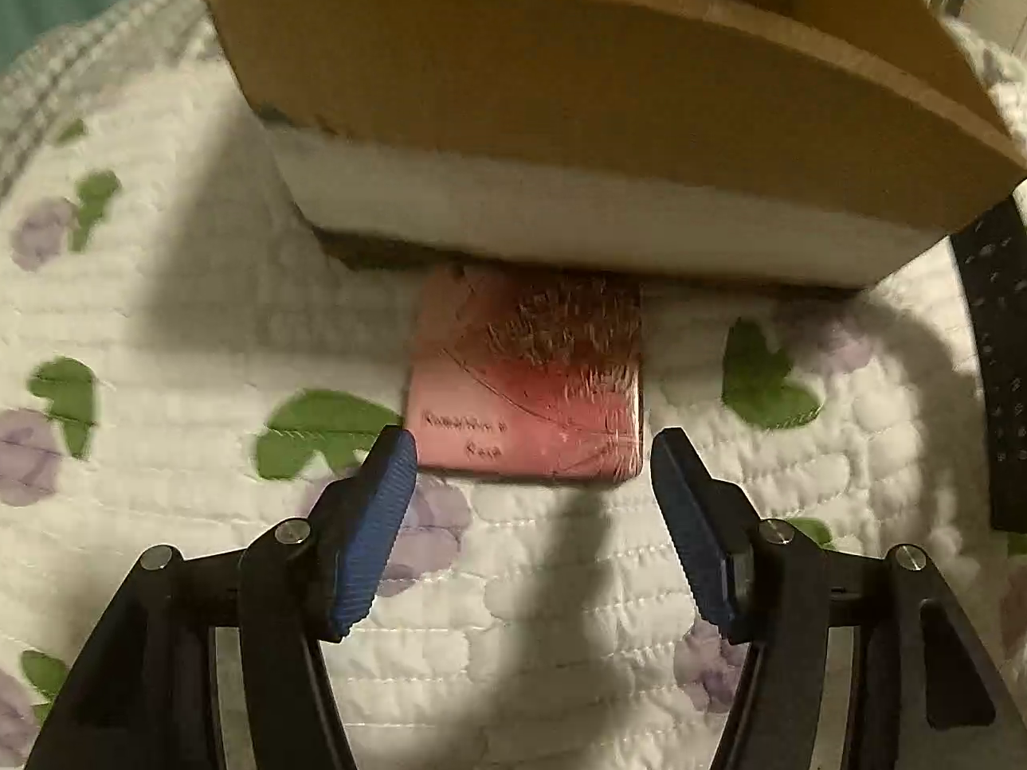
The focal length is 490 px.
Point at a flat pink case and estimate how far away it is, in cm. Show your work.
Location: (531, 383)
Edges: (410, 369), (640, 379)
Span in pixels = sqrt((640 - 410)**2 + (379 - 369)**2) = 230 px
Real span ~ 6.8 cm
Distance from the camera = focal length * real span / span in pixels = 490 * 6.8 / 230 = 14.5 cm
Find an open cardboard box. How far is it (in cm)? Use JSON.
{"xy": [598, 101], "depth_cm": 8.5}
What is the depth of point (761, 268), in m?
0.141
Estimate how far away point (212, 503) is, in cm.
11.1
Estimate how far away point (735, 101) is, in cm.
8.2
